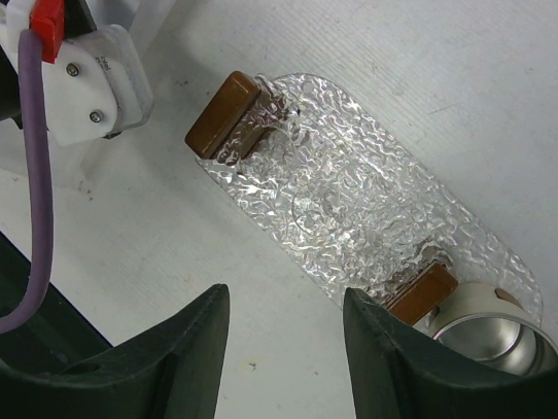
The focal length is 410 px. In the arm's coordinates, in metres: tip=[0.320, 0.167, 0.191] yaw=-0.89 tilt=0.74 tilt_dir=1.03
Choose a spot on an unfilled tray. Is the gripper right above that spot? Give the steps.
Unfilled tray: at (356, 196)
Spot straight below the gripper: (356, 229)
Offset right in the image ≈ -0.001 m
Offset up in the image ≈ 0.027 m
Image right, in the arm's axes = (cos(yaw), sin(yaw)) = (cos(-0.89), sin(-0.89)) = (0.629, -0.777)
Image up, in the arm's axes = (-sin(yaw), cos(yaw)) = (0.777, 0.629)
Move = offset right * image right + offset up * image up = -0.001 * (0.629, -0.777) + 0.027 * (0.777, 0.629) = (0.020, 0.018) m
New position = tip + move = (0.320, 0.167) + (0.020, 0.018) = (0.340, 0.185) m
Length of the move = sqrt(0.020^2 + 0.018^2) = 0.027 m
Lined up (within 0.02 m)? 0.027 >= 0.02, so no
